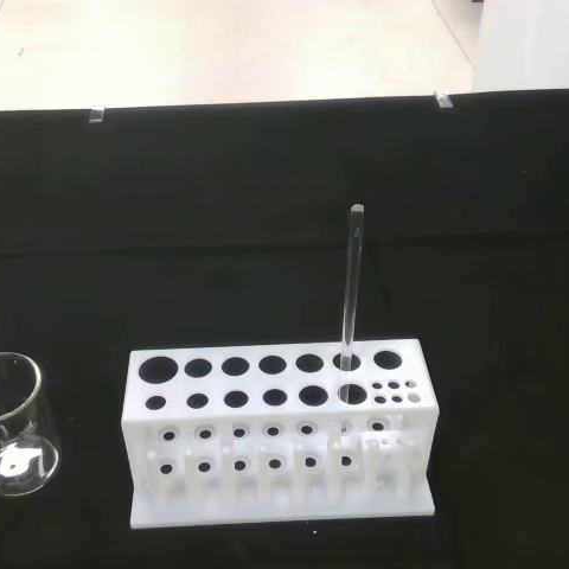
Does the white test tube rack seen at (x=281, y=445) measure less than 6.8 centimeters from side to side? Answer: No
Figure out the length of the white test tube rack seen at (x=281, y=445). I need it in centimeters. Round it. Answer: 23 centimeters
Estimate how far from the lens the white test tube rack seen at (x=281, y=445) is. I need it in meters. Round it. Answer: 0.55 meters
